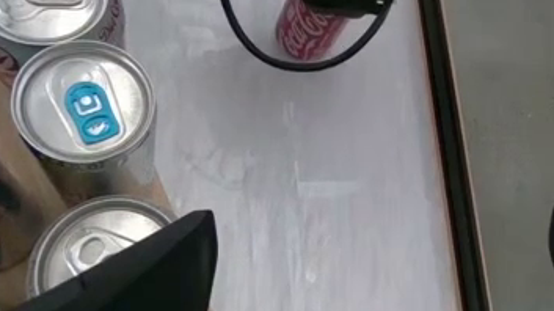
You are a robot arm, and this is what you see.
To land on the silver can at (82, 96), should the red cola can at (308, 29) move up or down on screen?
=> down
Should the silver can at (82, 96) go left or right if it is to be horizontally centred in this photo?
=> right
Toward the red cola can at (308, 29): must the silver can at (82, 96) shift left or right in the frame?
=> right
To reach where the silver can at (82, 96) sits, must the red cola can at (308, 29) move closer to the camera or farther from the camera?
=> closer
